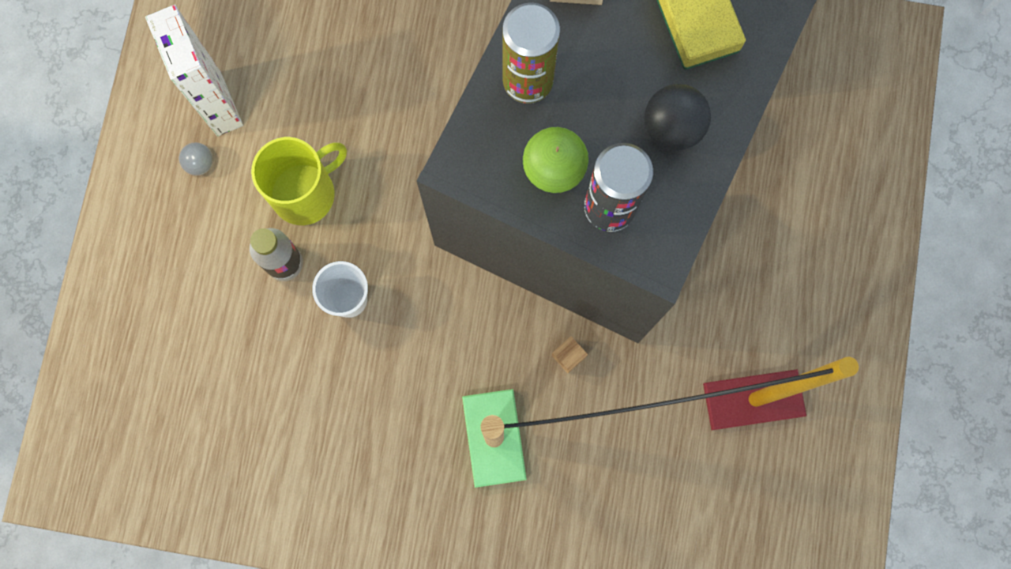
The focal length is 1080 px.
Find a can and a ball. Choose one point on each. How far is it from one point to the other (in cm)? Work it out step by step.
Can: pixel (618, 186), depth ≈ 97.8 cm
Ball: pixel (677, 117), depth ≈ 106.3 cm
Offset in the image plane ≈ 10.1 cm
Depth offset = 106.3 - 97.8 = 8.5 cm
Straight-line distance = √(offset in the image plane² + depth offset²) = √(10.1² + 8.5²) = 13.2 cm
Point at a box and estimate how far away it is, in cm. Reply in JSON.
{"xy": [193, 70], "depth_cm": 124.4}
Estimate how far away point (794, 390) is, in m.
1.163
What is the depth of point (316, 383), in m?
1.383
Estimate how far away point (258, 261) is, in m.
1.315
